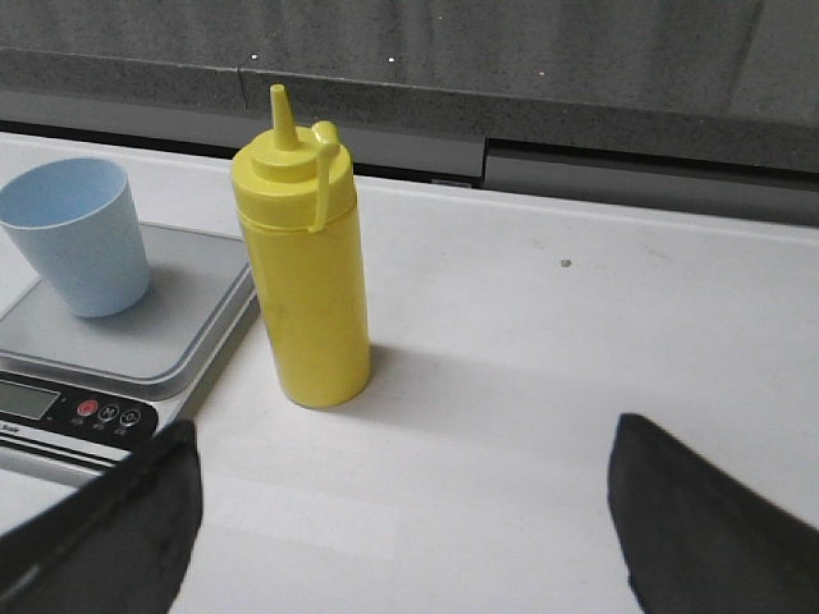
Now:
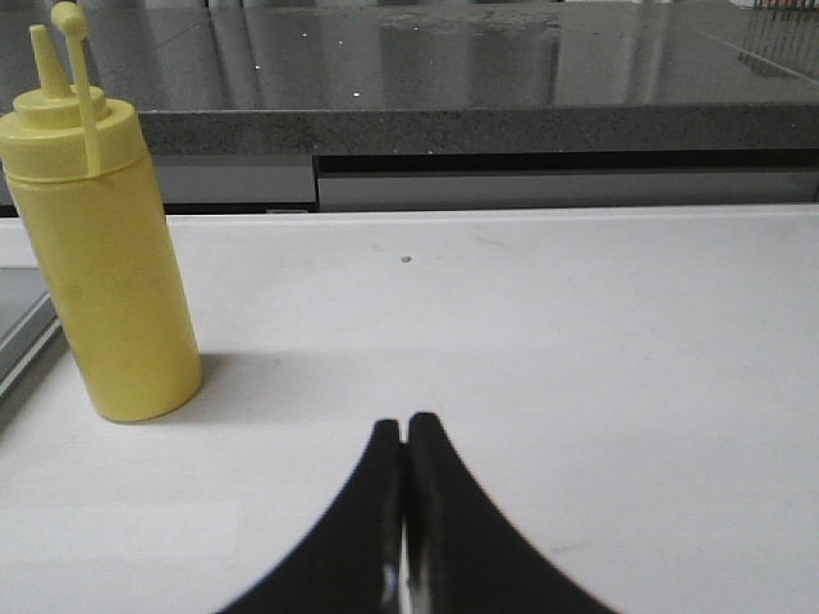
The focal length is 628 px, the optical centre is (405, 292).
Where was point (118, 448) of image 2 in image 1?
[299, 431]
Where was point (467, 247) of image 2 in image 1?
[632, 256]
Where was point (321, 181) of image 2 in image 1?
[490, 158]
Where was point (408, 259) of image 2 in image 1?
[569, 262]
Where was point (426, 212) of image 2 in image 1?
[593, 205]
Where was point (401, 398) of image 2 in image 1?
[548, 429]
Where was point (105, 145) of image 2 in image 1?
[326, 202]
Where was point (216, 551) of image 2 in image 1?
[378, 554]
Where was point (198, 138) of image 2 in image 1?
[380, 109]
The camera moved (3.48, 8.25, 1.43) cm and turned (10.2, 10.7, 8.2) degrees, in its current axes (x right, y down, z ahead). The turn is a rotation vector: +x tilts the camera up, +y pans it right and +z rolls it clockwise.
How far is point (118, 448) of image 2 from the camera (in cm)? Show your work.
In image 1: (299, 431)
Lens distortion: small
Without the rotation = (299, 431) rotated by (-10.2, -10.7, -8.2) degrees = (195, 590)
Parallax in y = 590 - 448 = 142 px
Pixels from centre = 590 - 292 = 298 px
Depth = (focal length × move down - pixels from centre × move ahead) / parallax = (628 × 8.25 - 298 × 1.43) / 142 = (5181 - 426.14) / 142 = 4754.86 / 142 = 33.5 cm
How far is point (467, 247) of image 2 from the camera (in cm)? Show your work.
In image 1: (632, 256)
Lens distortion: small
Without the rotation = (632, 256) rotated by (-10.2, -10.7, -8.2) degrees = (508, 345)
Parallax in y = 345 - 247 = 98 px
Pixels from centre = 345 - 292 = 53 px
Depth = (focal length × move down - pixels from centre × move ahead) / parallax = (628 × 8.25 - 53 × 1.43) / 98 = (5181 - 75.79) / 98 = 5105.21 / 98 = 52.1 cm
